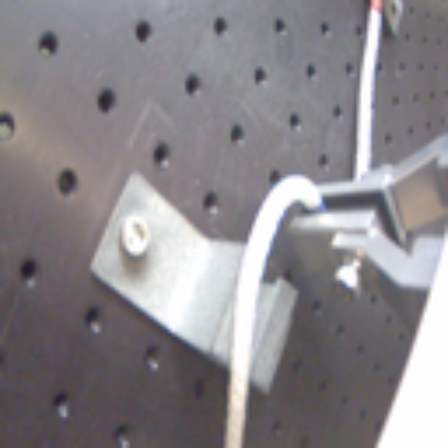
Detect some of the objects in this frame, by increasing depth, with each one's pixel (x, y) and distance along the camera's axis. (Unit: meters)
1. silver screw: [134, 232], 0.116 m
2. silver metal bracket: [180, 278], 0.129 m
3. white cable: [365, 99], 0.193 m

